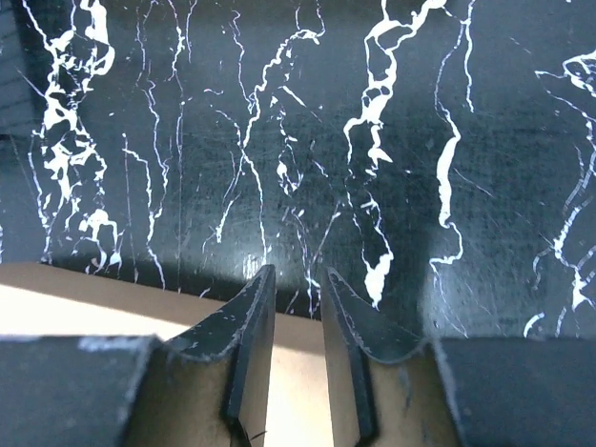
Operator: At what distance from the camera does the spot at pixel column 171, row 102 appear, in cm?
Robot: 24.2 centimetres
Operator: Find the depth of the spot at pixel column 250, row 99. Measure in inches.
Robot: 9.0 inches
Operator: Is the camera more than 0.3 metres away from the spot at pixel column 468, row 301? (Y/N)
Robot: N
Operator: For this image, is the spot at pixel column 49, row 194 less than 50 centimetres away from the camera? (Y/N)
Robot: Y
